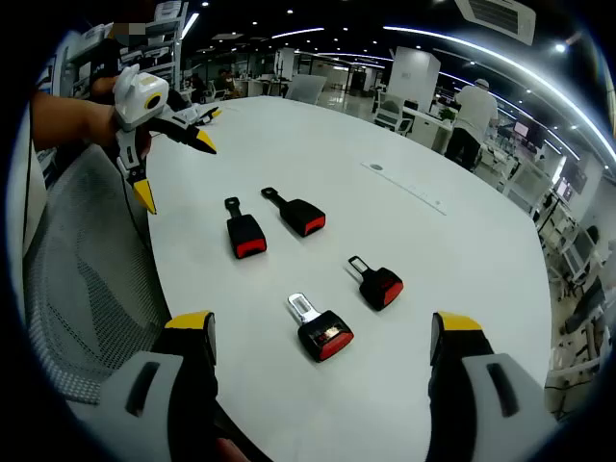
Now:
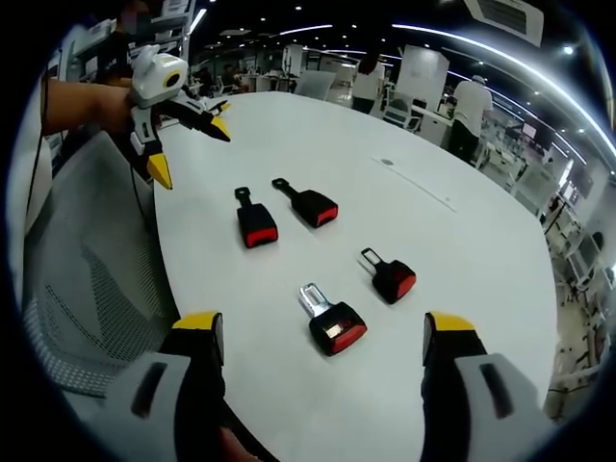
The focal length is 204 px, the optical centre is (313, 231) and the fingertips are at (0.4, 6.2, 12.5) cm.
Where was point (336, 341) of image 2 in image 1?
[324, 348]
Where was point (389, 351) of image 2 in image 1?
[377, 356]
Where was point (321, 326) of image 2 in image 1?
[309, 334]
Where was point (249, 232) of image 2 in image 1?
[239, 243]
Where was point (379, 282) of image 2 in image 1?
[366, 290]
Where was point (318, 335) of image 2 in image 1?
[306, 342]
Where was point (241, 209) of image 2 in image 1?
[230, 220]
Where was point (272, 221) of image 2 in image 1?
[261, 232]
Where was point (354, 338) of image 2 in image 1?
[341, 345]
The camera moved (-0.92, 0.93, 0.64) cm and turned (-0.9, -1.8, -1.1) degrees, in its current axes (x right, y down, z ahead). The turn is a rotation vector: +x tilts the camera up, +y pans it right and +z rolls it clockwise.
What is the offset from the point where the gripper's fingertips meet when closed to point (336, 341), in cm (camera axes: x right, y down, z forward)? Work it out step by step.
Match in image 1: (324, 348)
Lens distortion: too large to triangulate
Estimated depth ~ 18.6 cm
Right of the camera ~ 2.3 cm
Down from the camera ~ 11.3 cm
From the fingertips = (right, down, depth) - fingertips = (2.3, 11.3, 18.6) - (0.4, 6.2, 12.5) = (1.9, 5.1, 6.1) cm
Would closing now pinch that exact spot? no
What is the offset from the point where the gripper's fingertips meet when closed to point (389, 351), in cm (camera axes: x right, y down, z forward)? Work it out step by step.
Match in image 1: (377, 356)
Lens distortion: too large to triangulate
Estimated depth ~ 19.9 cm
Right of the camera ~ 8.9 cm
Down from the camera ~ 14.3 cm
From the fingertips = (right, down, depth) - fingertips = (8.9, 14.3, 19.9) - (0.4, 6.2, 12.5) = (8.5, 8.1, 7.4) cm
Would closing now pinch that exact spot? no
